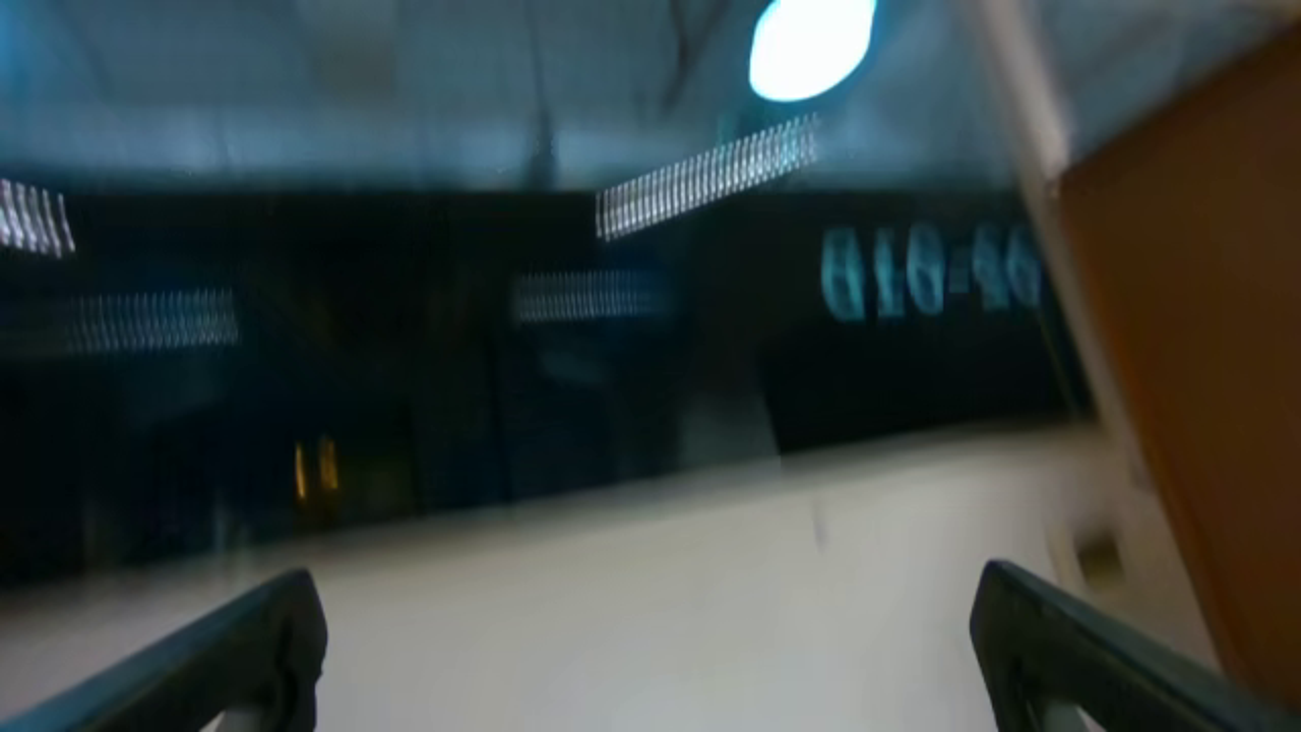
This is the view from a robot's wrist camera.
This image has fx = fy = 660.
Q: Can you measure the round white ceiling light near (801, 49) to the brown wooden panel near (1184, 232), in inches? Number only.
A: 27.4
